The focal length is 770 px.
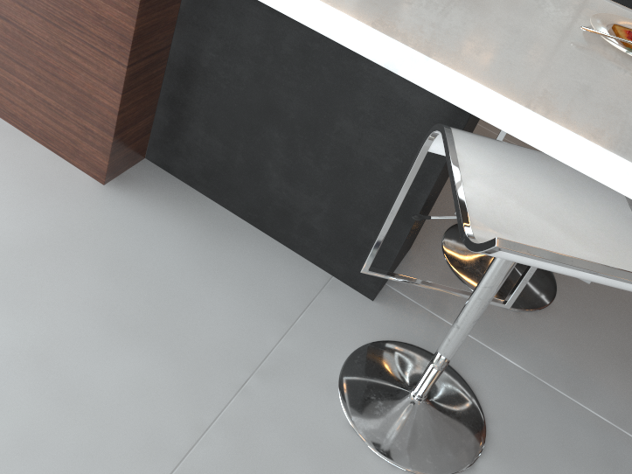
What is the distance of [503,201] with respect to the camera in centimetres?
135

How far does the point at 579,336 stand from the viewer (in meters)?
2.17

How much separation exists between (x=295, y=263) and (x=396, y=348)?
33 centimetres

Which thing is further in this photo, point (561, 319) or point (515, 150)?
point (561, 319)

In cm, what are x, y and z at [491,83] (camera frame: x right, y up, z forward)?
(32, 28, 139)

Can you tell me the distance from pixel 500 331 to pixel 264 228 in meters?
0.67

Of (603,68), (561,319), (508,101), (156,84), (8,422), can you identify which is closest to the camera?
(508,101)

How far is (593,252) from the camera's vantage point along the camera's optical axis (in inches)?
52.3

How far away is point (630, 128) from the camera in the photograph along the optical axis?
4.68 feet

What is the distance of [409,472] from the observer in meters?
1.68

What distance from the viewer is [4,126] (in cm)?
205

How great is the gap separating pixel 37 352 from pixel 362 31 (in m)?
0.92

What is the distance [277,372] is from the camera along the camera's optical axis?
5.74 feet

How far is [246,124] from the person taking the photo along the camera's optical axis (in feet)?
6.28

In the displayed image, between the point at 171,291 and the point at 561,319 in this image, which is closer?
the point at 171,291

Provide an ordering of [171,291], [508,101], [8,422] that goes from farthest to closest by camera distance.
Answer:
1. [171,291]
2. [8,422]
3. [508,101]

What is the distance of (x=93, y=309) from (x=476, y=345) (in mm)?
956

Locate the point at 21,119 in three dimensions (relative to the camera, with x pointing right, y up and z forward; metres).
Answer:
(-0.80, 0.32, 2.03)

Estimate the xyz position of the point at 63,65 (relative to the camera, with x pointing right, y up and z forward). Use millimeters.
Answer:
(-628, 425, 1857)

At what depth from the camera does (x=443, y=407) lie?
1805 millimetres

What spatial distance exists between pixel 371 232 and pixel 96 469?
0.83 metres

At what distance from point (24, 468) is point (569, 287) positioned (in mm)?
1581

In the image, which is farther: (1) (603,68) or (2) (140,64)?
(2) (140,64)
